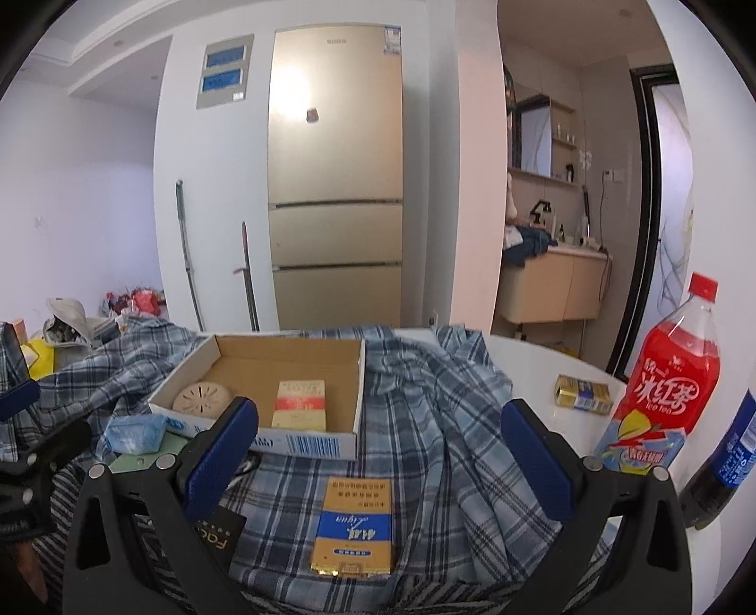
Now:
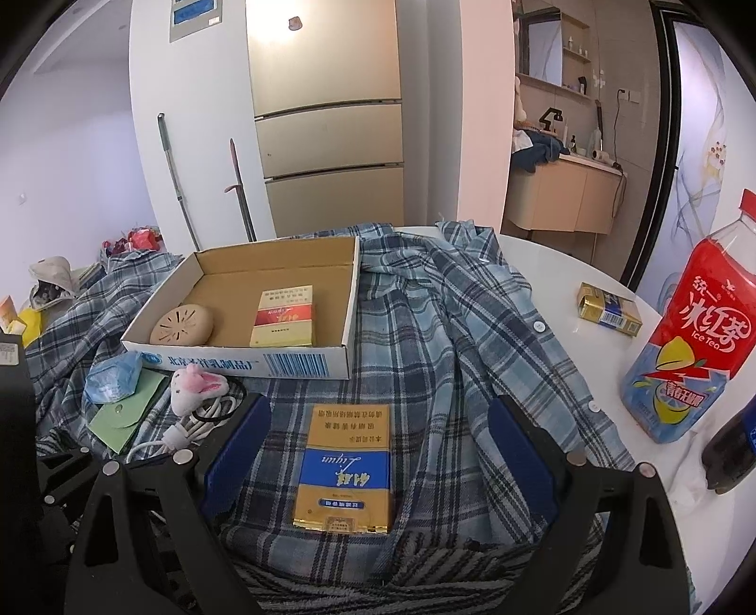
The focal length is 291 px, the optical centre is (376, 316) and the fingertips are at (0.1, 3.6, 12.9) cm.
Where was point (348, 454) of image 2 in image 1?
[357, 515]
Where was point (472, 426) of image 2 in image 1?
[458, 495]
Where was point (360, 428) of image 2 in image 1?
[367, 496]
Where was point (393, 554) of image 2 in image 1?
[395, 588]
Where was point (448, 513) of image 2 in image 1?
[438, 562]
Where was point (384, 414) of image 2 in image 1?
[386, 486]
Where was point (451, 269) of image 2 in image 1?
[442, 372]
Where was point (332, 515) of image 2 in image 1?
[345, 561]
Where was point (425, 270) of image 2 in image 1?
[421, 372]
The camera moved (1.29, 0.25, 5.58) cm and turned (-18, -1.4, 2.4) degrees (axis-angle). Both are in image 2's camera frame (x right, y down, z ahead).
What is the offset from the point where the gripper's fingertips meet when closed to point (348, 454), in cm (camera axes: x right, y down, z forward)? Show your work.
Same point in image 1: (357, 515)
Lens distortion: too large to triangulate
Depth by eye ≈ 16.3 cm
Right of the camera ≈ -1.7 cm
Down from the camera ≈ 8.4 cm
Offset = (right, down, depth) − fingertips = (-1.7, 8.4, 16.3) − (0.1, 3.6, 12.9) = (-1.8, 4.8, 3.4) cm
Between the fingers? no
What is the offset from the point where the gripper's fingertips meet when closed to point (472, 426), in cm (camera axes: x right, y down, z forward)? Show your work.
Same point in image 1: (458, 495)
Lens distortion: too large to triangulate
Depth by eye ≈ 17.5 cm
Right of the camera ≈ 6.3 cm
Down from the camera ≈ 7.3 cm
Offset = (right, down, depth) − fingertips = (6.3, 7.3, 17.5) − (0.1, 3.6, 12.9) = (6.2, 3.7, 4.6) cm
Between the fingers? no
